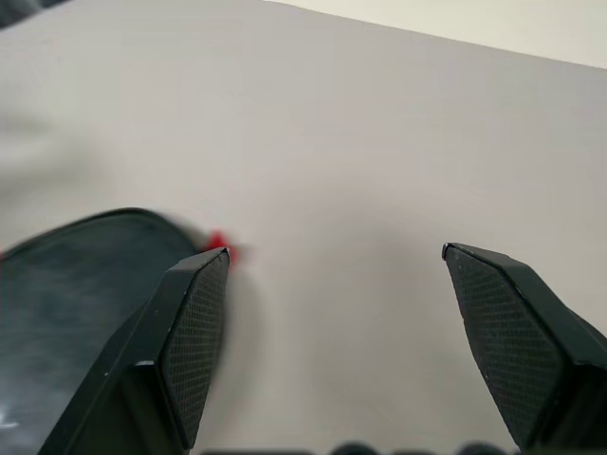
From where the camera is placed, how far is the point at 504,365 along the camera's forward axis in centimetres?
7.4

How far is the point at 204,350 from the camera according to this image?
7.8cm

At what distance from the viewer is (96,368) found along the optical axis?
6.0 centimetres

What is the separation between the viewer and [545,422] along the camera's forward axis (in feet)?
0.210

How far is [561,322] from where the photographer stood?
0.064 metres

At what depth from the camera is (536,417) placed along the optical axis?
2.58 inches

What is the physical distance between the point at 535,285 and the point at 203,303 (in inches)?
2.65

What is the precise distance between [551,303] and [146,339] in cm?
7.3

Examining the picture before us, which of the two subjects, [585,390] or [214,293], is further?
[214,293]

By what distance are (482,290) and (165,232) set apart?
0.191 m

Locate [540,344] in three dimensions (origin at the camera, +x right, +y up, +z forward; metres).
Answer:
(0.042, -0.021, 0.064)

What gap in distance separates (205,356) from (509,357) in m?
0.062

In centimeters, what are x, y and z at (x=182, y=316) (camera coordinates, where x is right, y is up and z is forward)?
(-2.2, -1.7, 6.9)

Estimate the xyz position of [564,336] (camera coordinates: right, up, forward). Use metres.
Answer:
(0.044, -0.018, 0.061)

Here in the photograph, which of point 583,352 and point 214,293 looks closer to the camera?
point 583,352

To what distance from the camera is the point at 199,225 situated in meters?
0.251

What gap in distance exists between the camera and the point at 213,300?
87mm

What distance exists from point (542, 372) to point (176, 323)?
0.212 feet

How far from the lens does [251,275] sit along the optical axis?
21.1 centimetres
